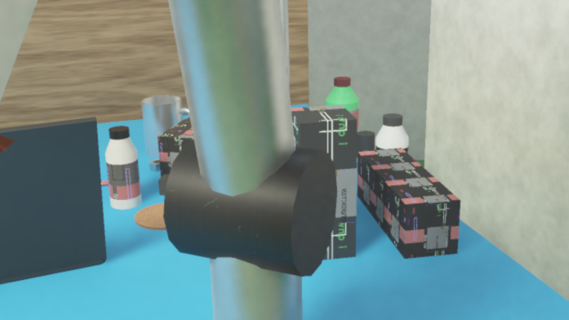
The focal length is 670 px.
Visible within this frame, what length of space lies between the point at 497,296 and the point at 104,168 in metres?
0.716

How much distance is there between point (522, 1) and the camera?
1.278 m

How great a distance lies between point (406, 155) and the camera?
3.242ft

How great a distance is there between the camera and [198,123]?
1.540 feet

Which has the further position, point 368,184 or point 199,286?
point 368,184

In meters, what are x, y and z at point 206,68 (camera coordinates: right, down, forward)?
(-0.051, -0.060, 0.439)

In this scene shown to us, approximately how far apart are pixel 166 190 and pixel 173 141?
58.2 cm

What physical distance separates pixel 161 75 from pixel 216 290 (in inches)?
40.43

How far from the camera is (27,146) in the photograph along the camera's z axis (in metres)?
0.710

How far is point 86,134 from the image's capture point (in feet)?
2.397

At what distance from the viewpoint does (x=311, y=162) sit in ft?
1.610

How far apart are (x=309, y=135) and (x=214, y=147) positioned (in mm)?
323

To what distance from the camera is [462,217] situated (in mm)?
1589

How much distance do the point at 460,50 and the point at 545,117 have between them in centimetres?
32.3

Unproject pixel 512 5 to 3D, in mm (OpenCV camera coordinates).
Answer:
(441, -300, 1308)

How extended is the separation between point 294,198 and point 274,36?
11.3 centimetres

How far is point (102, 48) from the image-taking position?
144.0 cm

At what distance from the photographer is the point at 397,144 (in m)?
1.028

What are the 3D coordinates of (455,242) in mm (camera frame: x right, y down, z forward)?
(213, 103, 844)
